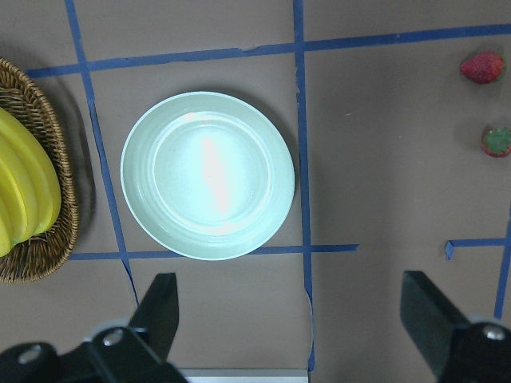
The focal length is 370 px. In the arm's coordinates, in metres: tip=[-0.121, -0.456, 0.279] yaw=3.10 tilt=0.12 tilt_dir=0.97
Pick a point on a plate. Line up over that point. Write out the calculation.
Plate: at (208, 173)
Spot straight below the gripper: (292, 150)
Gap right in the image ≈ -0.096 m
Gap up in the image ≈ -0.025 m
Image right, in the arm's axes = (cos(yaw), sin(yaw)) = (cos(3.10), sin(3.10)) = (-0.999, 0.042)
Image up, in the arm's axes = (-sin(yaw), cos(yaw)) = (-0.042, -0.999)
Move = gap right × image right + gap up × image up = -0.096 × (-0.999, 0.042) + (-0.025) × (-0.042, -0.999) = (0.097, 0.021) m
Goal = tip + move = (-0.121, -0.456) + (0.097, 0.021) = (-0.024, -0.435) m
Distance to move = √(0.097² + 0.021²) = 0.099 m
Lined up before the move (within 0.02 m)? 0.099 ≥ 0.02, so no
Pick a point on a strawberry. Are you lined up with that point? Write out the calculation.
Strawberry: at (485, 67)
Spot straight below the gripper: (292, 150)
Gap right in the image ≈ 0.186 m
Gap up in the image ≈ 0.086 m
Image right, in the arm's axes = (cos(yaw), sin(yaw)) = (cos(3.10), sin(3.10)) = (-0.999, 0.042)
Image up, in the arm's axes = (-sin(yaw), cos(yaw)) = (-0.042, -0.999)
Move = gap right × image right + gap up × image up = 0.186 × (-0.999, 0.042) + 0.086 × (-0.042, -0.999) = (-0.189, -0.078) m
Goal = tip + move = (-0.121, -0.456) + (-0.189, -0.078) = (-0.310, -0.534) m
Distance to move = √((-0.189)² + (-0.078)²) = 0.204 m
Lined up (within 0.02 m)? 0.204 ≥ 0.02, so no
